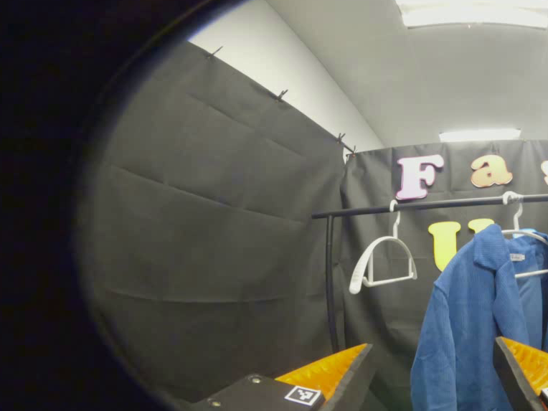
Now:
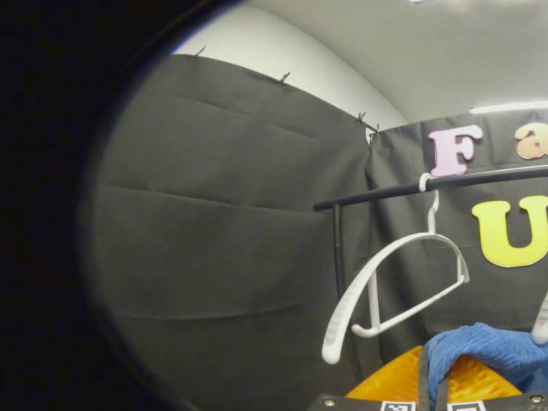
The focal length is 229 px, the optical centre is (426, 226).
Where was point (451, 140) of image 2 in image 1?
[416, 167]
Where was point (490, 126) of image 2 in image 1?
[451, 156]
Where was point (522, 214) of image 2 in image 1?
[470, 234]
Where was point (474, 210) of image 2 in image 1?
[430, 228]
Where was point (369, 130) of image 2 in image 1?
[346, 150]
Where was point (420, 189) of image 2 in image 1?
[390, 210]
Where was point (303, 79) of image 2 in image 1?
[298, 97]
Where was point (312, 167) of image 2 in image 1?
[298, 181]
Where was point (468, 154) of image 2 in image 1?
[430, 181]
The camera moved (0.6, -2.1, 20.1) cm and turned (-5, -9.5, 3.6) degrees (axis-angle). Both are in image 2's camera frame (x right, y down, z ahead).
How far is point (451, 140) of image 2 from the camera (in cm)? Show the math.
Same point in image 1: (416, 167)
Lens distortion: too large to triangulate
Estimated depth ≈ 107.3 cm
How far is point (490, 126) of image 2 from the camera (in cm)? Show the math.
Same point in image 1: (451, 156)
Lens distortion: too large to triangulate
Estimated depth ≈ 102.2 cm
